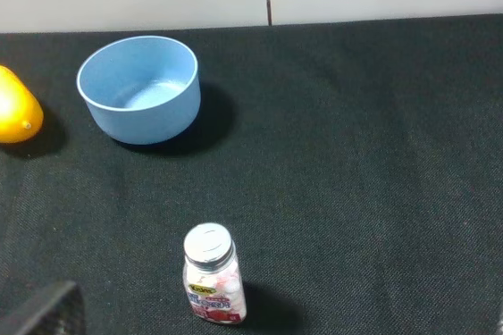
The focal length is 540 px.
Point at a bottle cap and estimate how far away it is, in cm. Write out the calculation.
Pixel: (207, 244)
Edge pixels: (202, 223), (214, 269)
Size in pixels = √((214 − 202)² + (269 − 223)²) = 48 px
Actual size ≈ 3.1 cm
Distance = focal length × actual size ÷ size in pixels = 540 × 3.1 ÷ 48 = 34.9 cm
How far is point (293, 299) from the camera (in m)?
0.413
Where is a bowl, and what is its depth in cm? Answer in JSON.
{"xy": [138, 83], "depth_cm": 55.4}
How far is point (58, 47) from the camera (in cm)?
63.0
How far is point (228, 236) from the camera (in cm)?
34.6
